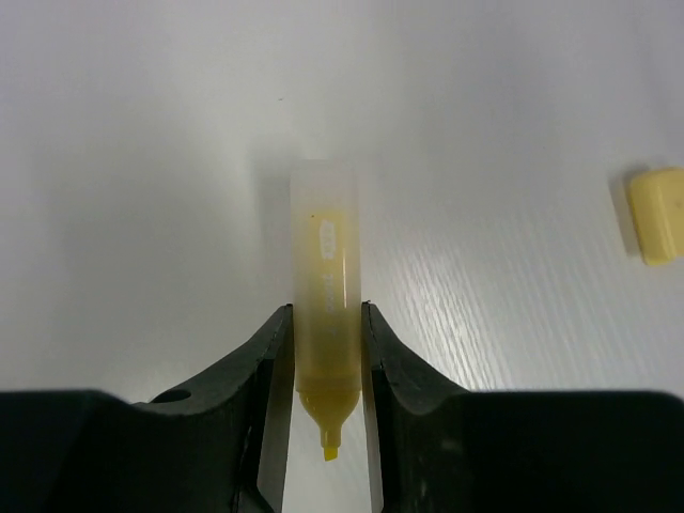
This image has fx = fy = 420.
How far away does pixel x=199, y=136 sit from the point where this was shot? 17.6 cm or so.
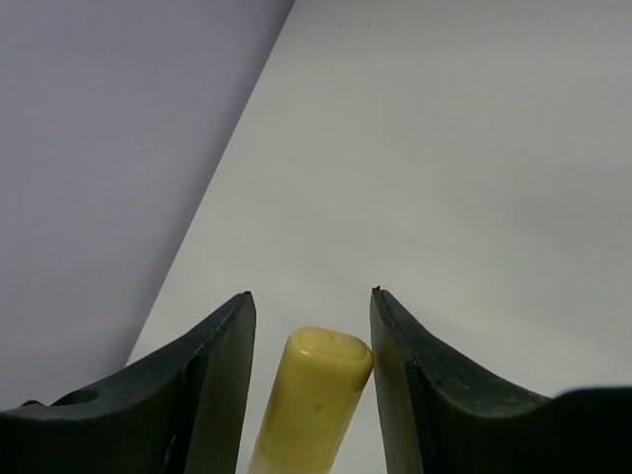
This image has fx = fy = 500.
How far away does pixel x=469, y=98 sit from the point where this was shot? 42.3 cm or so.
